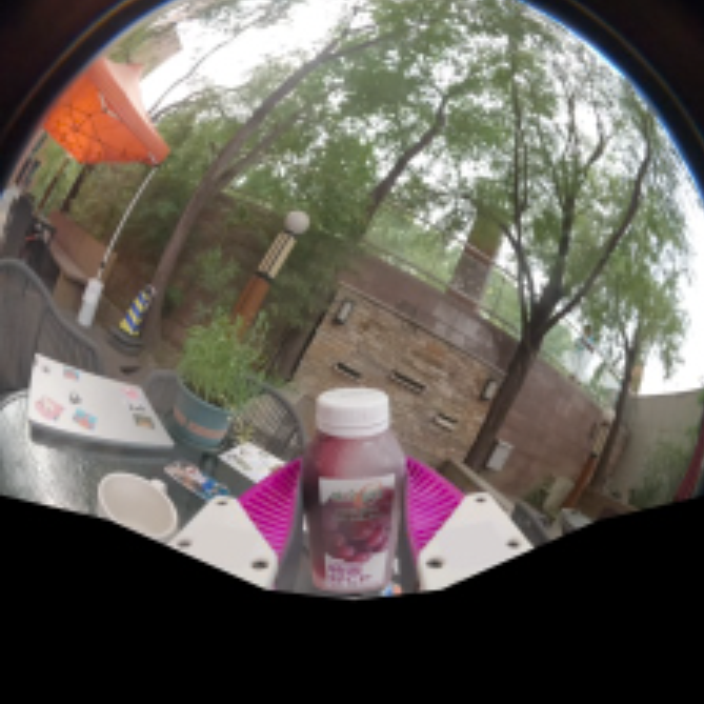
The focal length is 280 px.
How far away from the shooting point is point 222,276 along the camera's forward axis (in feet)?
8.796

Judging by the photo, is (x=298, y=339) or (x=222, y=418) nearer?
(x=222, y=418)

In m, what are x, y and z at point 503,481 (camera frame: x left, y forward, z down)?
(-2.482, 3.661, 2.140)

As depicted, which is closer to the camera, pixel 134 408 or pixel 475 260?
pixel 134 408

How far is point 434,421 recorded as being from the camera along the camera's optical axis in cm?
355.5

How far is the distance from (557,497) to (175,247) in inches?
297.54

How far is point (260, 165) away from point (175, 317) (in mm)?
2119

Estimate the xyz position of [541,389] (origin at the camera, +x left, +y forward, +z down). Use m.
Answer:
(-3.097, 3.705, 0.630)

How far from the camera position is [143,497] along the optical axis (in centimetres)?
19.8

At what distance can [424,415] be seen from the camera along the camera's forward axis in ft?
11.618

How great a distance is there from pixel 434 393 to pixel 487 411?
963 millimetres

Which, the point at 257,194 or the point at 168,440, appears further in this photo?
the point at 257,194

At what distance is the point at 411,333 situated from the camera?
3.518 meters

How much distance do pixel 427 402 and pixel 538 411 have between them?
209.0 centimetres

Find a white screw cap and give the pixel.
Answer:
(355,411)

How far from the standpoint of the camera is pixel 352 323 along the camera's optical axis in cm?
343.0

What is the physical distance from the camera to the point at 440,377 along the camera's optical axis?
3563 millimetres

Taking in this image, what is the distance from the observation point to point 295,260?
2.837m
